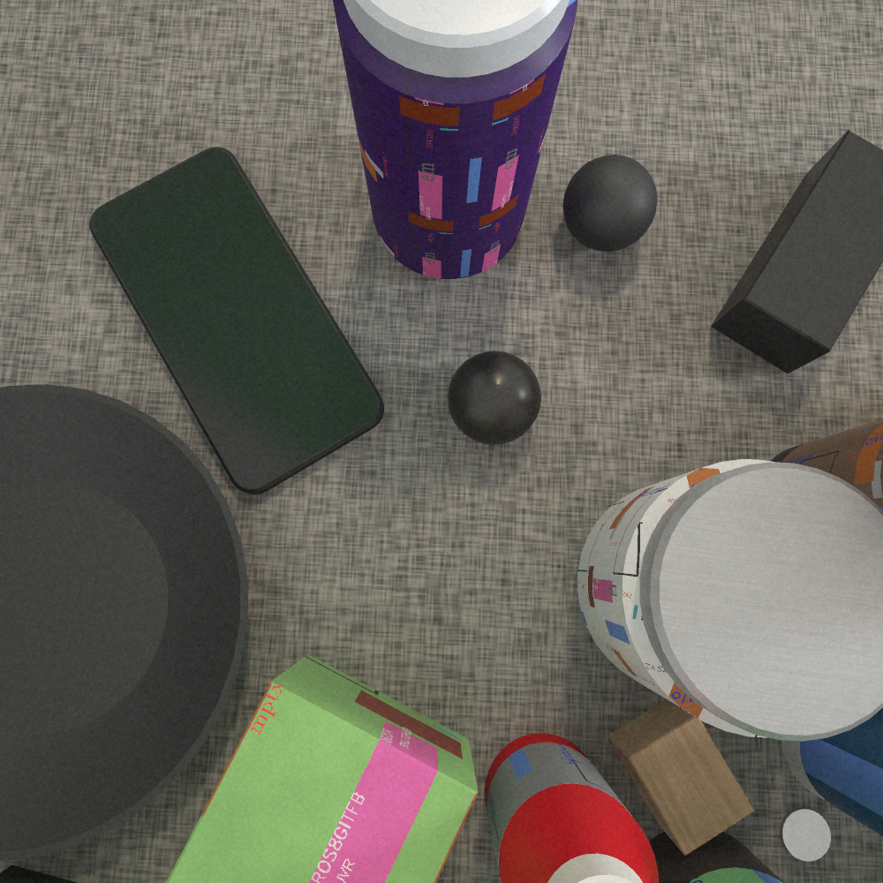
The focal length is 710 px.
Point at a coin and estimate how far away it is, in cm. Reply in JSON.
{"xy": [805, 834], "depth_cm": 28.2}
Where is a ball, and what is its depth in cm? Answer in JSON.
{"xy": [494, 397], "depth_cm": 27.3}
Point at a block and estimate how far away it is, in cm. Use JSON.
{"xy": [812, 260], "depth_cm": 28.6}
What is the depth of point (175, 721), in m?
0.273
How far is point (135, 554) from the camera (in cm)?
29.6
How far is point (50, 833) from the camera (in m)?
0.260
